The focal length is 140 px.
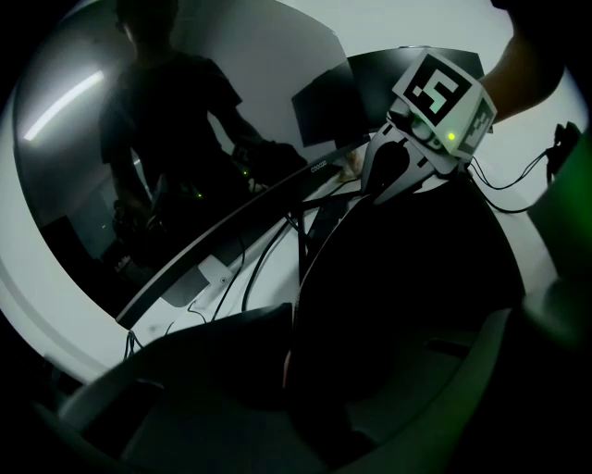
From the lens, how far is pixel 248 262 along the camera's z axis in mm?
261

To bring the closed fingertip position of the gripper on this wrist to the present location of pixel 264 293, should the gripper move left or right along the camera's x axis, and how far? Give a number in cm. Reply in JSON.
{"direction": "left", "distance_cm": 5.8}

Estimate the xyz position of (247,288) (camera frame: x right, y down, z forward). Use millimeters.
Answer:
(-81, 84, 212)

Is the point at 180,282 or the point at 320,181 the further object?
the point at 320,181

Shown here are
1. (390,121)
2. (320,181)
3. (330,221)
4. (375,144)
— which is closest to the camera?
(390,121)

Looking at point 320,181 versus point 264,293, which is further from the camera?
point 320,181

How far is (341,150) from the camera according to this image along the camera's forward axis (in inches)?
9.75

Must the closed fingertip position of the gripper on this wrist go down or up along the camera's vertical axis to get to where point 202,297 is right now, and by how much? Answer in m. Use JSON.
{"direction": "down", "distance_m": 0.062}

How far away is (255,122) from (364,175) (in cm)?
16.6

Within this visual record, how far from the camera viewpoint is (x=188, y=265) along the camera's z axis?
0.109 meters

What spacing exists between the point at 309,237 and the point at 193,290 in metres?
0.222

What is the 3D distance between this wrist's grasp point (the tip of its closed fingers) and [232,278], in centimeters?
18.9

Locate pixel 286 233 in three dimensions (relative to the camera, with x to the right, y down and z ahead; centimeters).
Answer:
(-2.2, -0.6, 28.7)

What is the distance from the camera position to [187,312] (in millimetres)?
207

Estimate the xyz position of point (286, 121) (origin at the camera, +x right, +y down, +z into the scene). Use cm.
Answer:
(-1.4, -14.9, 15.0)

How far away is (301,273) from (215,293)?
0.166m

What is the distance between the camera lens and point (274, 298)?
18.5 centimetres

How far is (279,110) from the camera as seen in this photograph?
13.9cm

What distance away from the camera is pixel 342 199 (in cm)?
28.4

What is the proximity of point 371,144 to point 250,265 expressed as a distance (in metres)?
0.288

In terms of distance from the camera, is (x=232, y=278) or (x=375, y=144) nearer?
(x=375, y=144)

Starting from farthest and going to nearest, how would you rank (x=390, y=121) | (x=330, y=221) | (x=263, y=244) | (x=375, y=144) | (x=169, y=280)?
(x=263, y=244)
(x=330, y=221)
(x=375, y=144)
(x=390, y=121)
(x=169, y=280)

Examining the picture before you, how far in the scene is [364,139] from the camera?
1.041ft

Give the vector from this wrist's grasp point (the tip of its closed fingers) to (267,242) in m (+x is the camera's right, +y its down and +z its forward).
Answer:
(-0.069, -0.042, 0.176)

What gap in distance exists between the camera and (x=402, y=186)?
143 mm

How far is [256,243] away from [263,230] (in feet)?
0.097

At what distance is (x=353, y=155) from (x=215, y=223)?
42.8 cm
